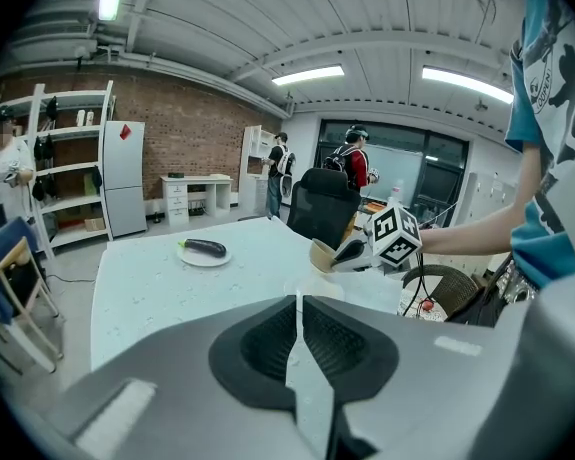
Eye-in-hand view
If I'm looking through this camera, how far away is the spot at pixel (199, 298) (m)?
Answer: About 0.29 m
If I'm looking through this camera, how far away is the spot at pixel (278, 110) (m)?
Answer: About 3.05 m
If I'm looking through this camera, how far away is the spot at pixel (384, 159) (m)?
Answer: About 2.80 m
If I'm looking through this camera, how far away is the spot at pixel (413, 172) (m)?
Answer: About 2.51 m
